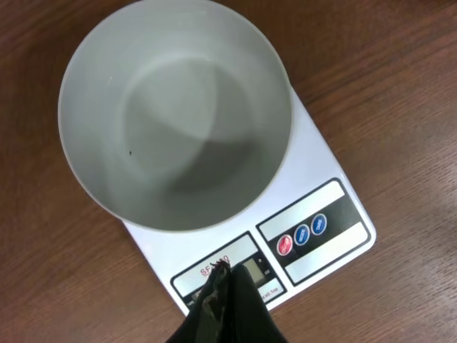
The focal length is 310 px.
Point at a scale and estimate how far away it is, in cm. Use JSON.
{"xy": [305, 230], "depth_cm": 22.3}
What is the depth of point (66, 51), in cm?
24.1
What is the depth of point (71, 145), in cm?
16.0
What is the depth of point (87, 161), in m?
0.166
